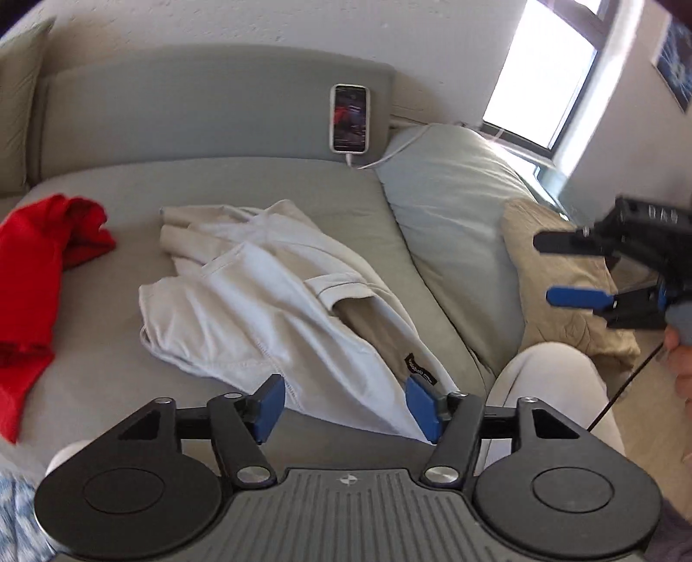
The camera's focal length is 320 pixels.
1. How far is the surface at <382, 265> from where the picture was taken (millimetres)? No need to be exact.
Around 419mm.
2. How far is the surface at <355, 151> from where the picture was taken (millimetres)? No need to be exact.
Around 628mm.
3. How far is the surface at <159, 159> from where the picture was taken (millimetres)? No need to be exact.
Around 539mm.
